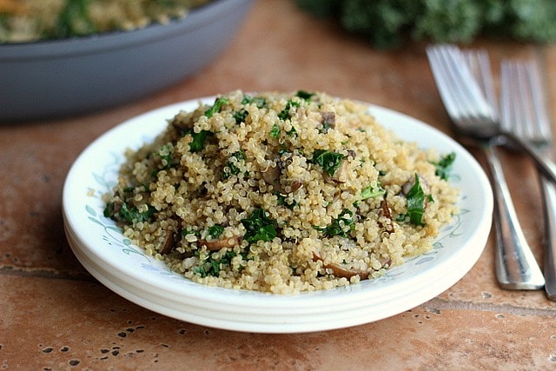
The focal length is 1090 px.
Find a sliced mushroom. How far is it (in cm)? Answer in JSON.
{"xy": [341, 269], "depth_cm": 45.0}
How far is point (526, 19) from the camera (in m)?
0.762
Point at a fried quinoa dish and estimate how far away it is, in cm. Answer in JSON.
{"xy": [281, 195], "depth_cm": 46.0}
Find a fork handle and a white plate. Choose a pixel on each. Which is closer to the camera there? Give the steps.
Fork handle: pixel (511, 236), depth ≈ 52.1 cm
White plate: pixel (268, 306), depth ≈ 42.1 cm
Depths: 42.1 < 52.1
Closer: white plate
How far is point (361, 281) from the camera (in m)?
0.449
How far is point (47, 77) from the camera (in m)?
0.598
